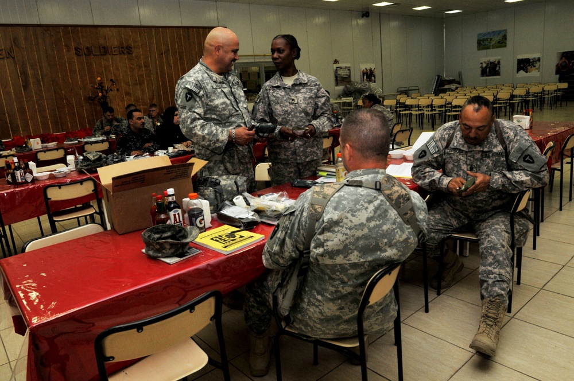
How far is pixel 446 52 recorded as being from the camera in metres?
18.9

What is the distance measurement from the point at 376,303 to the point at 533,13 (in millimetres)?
18860

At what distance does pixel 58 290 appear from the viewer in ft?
5.27

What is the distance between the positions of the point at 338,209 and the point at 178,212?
0.94 metres

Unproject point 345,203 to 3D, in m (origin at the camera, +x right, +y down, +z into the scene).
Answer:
(0.21, 0.05, 1.48)

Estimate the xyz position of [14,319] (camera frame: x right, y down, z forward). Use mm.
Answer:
(-1164, 553, 1735)

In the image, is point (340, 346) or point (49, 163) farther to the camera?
point (49, 163)

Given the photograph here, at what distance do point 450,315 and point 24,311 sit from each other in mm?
2316

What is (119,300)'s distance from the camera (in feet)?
5.03

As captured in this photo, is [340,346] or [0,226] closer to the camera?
[340,346]

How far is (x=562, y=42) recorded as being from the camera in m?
15.7

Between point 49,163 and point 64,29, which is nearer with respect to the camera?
point 49,163

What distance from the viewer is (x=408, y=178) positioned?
3.07 metres

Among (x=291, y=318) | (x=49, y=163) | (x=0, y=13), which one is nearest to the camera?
(x=291, y=318)

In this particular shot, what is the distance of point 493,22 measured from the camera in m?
17.2

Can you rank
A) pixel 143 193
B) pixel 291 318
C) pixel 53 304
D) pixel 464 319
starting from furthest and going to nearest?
pixel 464 319 > pixel 143 193 > pixel 291 318 > pixel 53 304

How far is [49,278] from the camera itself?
1.72m

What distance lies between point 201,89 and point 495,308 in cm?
221

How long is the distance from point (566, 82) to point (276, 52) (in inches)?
603

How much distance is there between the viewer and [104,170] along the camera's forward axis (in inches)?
85.0

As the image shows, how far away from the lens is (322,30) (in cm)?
1349

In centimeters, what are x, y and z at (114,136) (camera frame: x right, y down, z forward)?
(-320, -101, 754)

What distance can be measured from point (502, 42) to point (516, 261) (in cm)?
1751
